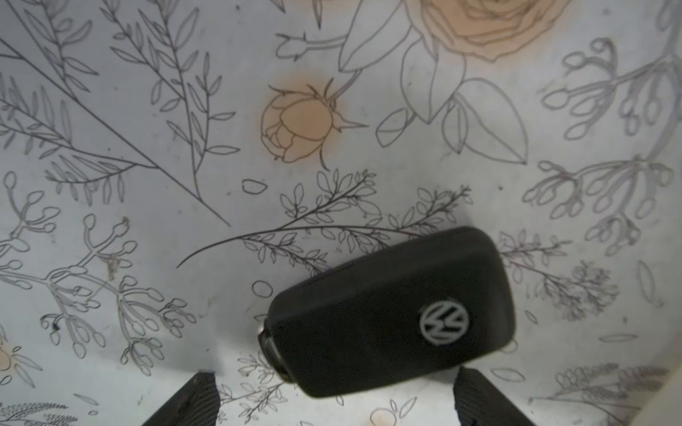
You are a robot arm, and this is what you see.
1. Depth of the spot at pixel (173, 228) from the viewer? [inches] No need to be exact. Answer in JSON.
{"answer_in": 3}
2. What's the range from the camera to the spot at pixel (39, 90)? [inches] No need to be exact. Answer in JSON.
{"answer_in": 3}
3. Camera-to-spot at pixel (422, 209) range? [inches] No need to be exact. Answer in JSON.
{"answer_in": 3}
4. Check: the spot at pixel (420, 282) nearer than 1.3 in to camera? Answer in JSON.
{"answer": false}
